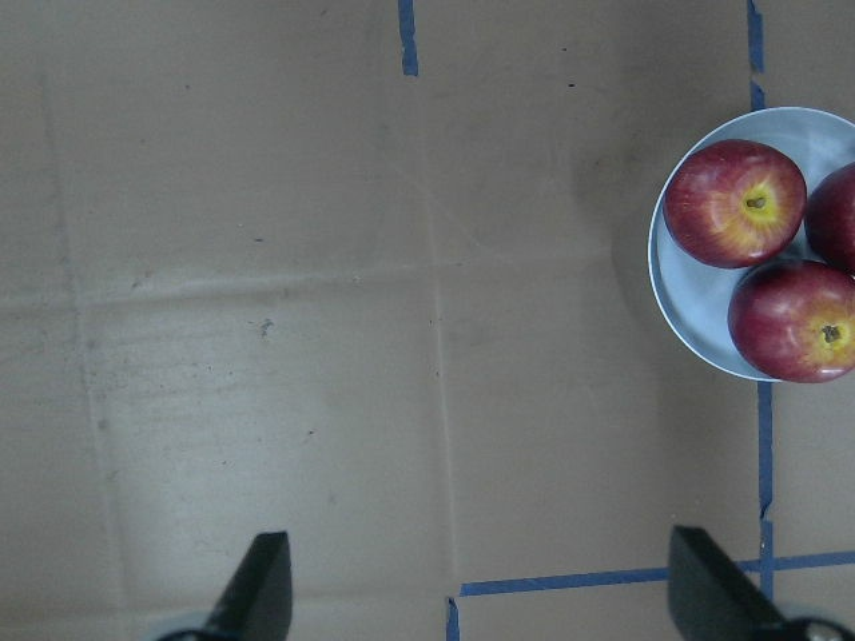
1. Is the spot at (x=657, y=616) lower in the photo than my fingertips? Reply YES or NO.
YES
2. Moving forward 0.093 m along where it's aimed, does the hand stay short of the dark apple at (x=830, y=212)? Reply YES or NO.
YES
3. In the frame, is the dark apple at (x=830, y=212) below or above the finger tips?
above
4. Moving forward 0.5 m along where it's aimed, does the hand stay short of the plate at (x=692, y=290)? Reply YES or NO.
NO
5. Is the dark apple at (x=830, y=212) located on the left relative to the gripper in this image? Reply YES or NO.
NO
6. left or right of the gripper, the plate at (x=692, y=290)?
right
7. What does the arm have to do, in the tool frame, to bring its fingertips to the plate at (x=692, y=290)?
0.165 m right / 0.054 m up / 0.266 m forward
